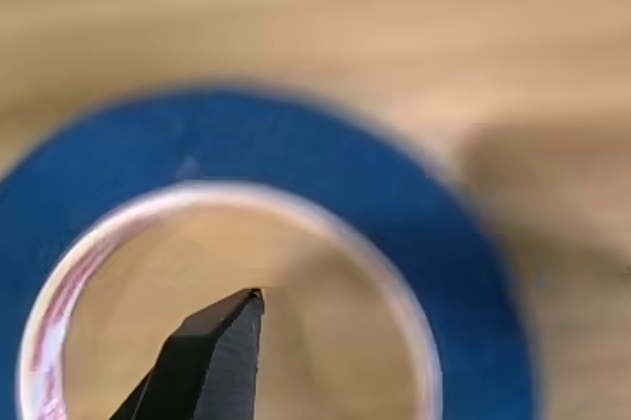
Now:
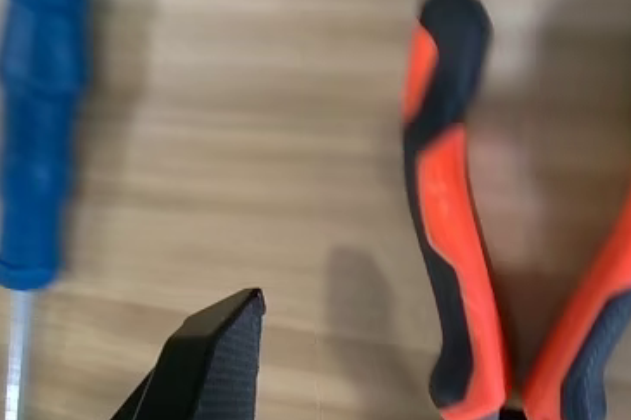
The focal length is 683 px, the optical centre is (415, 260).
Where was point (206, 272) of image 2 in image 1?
out of view
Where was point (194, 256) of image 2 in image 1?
out of view
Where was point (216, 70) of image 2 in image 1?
out of view
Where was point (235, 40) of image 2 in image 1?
out of view
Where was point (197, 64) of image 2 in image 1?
out of view
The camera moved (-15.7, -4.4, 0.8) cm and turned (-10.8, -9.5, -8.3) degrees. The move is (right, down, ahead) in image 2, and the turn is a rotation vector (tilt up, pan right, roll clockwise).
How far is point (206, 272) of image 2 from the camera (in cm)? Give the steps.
Same point in image 1: out of view, so can't triangulate
Depth ≈ 19.5 cm
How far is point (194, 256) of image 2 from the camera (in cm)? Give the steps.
Same point in image 1: out of view, so can't triangulate
Depth ≈ 19.4 cm
